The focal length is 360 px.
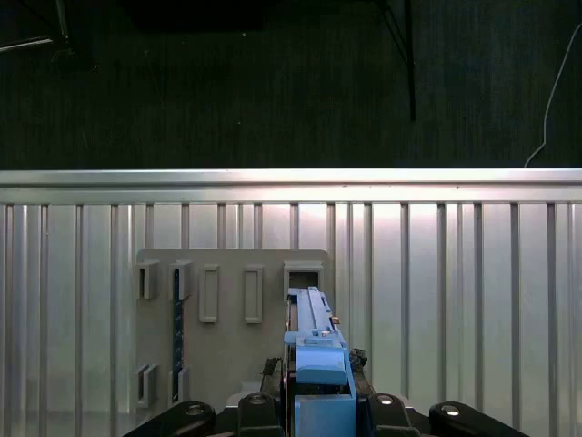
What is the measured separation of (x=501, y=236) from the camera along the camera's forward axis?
279 millimetres

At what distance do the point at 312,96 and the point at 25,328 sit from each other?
0.98 meters

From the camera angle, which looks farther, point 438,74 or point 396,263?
point 438,74

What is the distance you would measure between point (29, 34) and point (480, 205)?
1378 millimetres

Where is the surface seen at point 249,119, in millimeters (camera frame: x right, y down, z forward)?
(-127, -314, 1100)

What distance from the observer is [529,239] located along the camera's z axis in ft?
0.91

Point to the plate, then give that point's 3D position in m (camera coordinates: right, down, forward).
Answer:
[228,365], at (-0.043, 0.098, 0.245)

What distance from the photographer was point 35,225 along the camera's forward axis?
0.28m

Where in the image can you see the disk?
[314, 350]

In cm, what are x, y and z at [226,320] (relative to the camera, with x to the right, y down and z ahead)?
(-4.4, 6.7, 24.6)

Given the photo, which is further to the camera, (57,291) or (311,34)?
(311,34)

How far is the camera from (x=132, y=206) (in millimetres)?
282

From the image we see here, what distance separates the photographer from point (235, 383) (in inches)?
9.61

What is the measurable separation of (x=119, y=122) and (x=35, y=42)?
1.160 ft

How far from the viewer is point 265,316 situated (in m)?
0.24

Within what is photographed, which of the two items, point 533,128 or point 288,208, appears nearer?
point 288,208

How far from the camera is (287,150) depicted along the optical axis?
3.601ft

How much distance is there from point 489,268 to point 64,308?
0.34 m

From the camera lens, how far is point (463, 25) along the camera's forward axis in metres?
1.11
